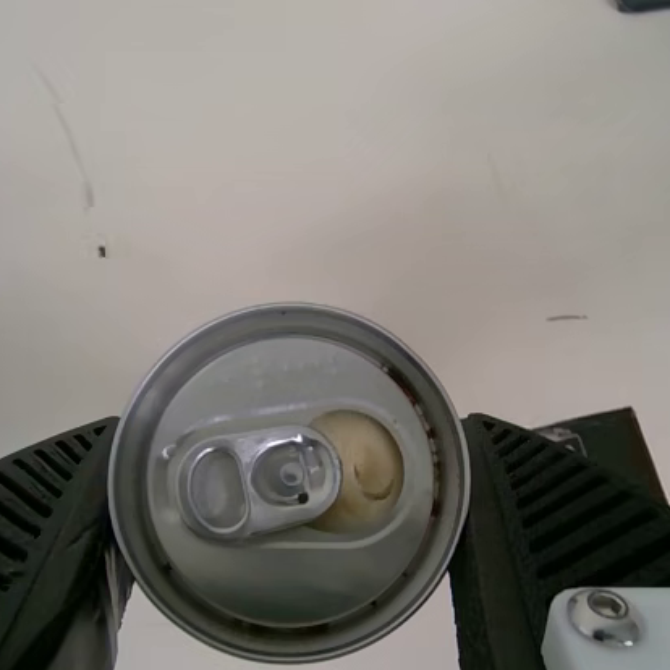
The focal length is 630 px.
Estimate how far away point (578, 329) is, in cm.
35.2
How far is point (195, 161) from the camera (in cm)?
36.1
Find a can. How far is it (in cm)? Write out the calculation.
Position in the image: (290, 470)
Edges: (208, 643), (369, 322)
Size in the image = √((369 - 208)² + (643 - 322)²) = 359 px
Physical size ≈ 5.7 cm
Depth = focal length · physical size / size in the image = 630 · 5.7 / 359 = 10.0 cm
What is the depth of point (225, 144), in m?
0.365
